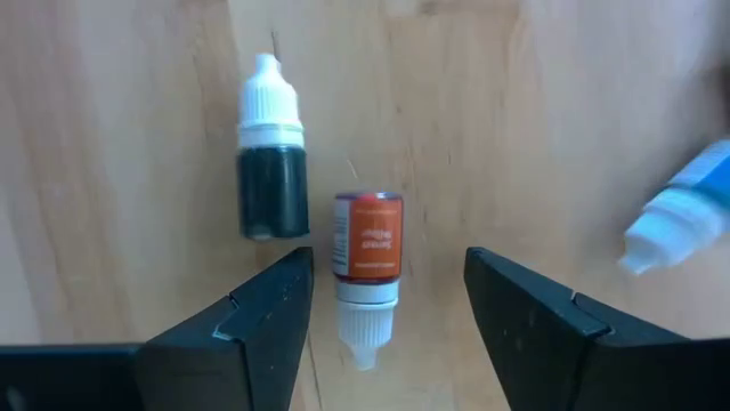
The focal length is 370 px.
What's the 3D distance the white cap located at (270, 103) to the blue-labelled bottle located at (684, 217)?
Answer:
approximately 11.6 cm
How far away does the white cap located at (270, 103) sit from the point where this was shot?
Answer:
approximately 9.6 cm
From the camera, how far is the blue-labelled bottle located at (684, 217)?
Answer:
approximately 10.0 cm
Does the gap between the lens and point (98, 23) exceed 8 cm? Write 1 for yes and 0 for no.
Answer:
1
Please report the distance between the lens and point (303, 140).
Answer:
approximately 11.0 cm
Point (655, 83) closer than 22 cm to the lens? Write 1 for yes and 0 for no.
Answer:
1
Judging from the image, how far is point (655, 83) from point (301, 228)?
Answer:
approximately 11.7 cm
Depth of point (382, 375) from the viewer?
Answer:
approximately 11.2 cm
